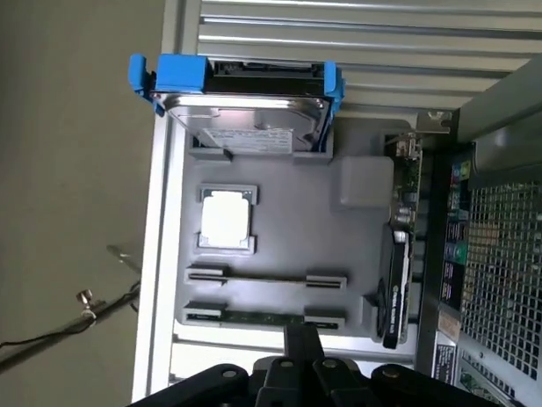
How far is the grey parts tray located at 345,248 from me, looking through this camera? 31.9 centimeters from the camera.
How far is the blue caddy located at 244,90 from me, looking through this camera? 18.6 centimeters from the camera.
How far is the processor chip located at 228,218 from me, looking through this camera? 31.7 centimeters from the camera.
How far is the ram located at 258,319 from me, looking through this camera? 31.5 centimeters from the camera.
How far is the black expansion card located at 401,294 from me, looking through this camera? 24.6 centimeters from the camera.
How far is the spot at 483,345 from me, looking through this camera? 23.2 centimeters from the camera.
